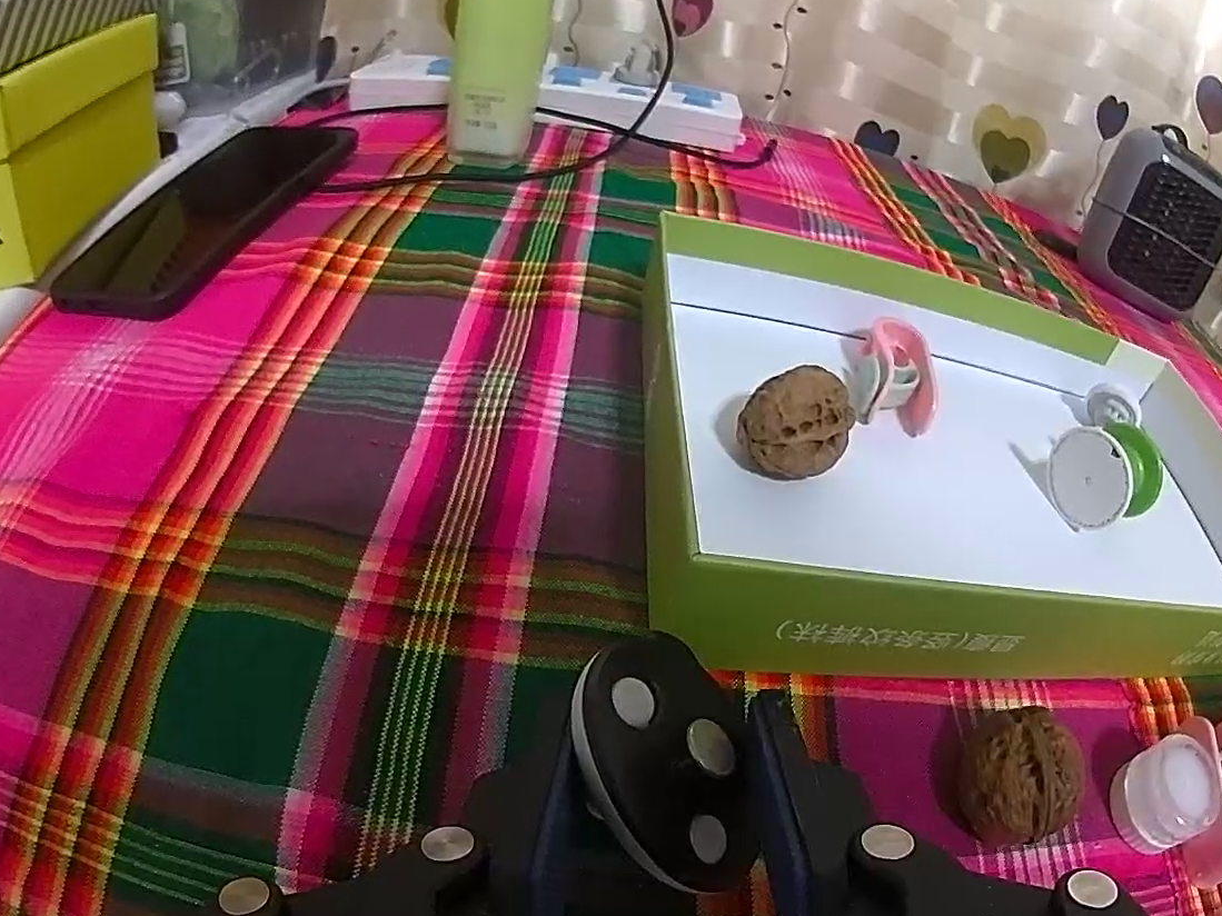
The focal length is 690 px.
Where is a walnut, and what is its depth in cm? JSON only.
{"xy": [793, 421], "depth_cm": 16.3}
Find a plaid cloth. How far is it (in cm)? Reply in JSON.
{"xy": [212, 591], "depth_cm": 12.7}
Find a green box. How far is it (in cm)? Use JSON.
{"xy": [732, 296], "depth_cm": 22.7}
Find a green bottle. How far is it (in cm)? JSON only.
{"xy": [503, 5], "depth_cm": 23.3}
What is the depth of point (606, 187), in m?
0.30
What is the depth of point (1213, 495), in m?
0.22
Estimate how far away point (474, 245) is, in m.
0.24
